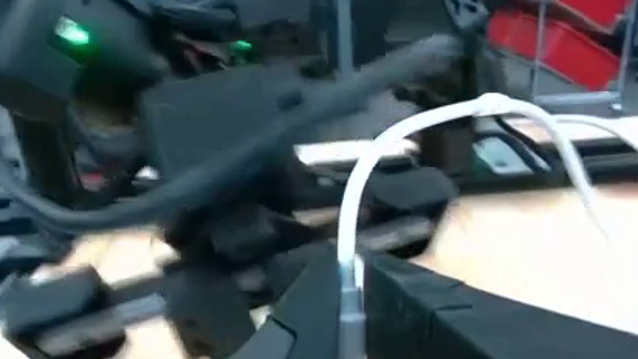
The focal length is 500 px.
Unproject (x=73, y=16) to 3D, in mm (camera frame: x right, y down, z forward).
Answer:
(-94, -62, 186)

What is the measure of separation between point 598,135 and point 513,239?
20.4 cm

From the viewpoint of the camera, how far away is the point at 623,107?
9.289ft

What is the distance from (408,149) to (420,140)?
0.017m

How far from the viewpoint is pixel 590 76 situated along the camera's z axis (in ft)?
8.882

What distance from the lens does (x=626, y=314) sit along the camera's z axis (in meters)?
0.308

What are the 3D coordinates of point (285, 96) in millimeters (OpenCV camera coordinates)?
(-13, -31, 189)

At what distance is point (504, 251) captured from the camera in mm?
382

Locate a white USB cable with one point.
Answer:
(394, 135)

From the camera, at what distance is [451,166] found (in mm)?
464

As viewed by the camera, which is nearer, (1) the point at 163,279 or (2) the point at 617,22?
(1) the point at 163,279

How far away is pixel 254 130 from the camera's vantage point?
0.184m

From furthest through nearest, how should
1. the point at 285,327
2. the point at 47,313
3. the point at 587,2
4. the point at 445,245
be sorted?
the point at 587,2 > the point at 445,245 > the point at 47,313 > the point at 285,327

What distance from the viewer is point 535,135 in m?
0.554

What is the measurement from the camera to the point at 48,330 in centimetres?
18.3

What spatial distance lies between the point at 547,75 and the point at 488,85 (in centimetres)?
277.6

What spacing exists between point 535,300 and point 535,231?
3.71 inches

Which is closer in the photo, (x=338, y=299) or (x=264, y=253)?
(x=338, y=299)
